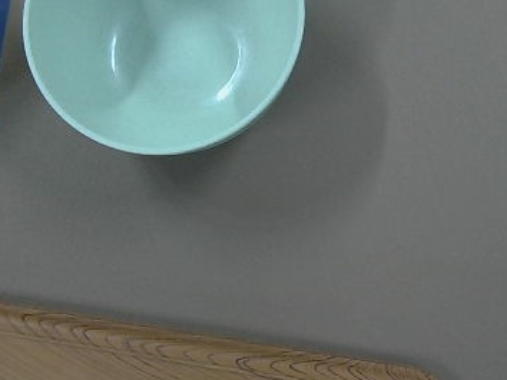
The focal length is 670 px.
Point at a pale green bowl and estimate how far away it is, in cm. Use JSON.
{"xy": [165, 2], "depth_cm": 36.6}
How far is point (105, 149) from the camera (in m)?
0.367
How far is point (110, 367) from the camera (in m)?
0.341
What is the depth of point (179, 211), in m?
0.360
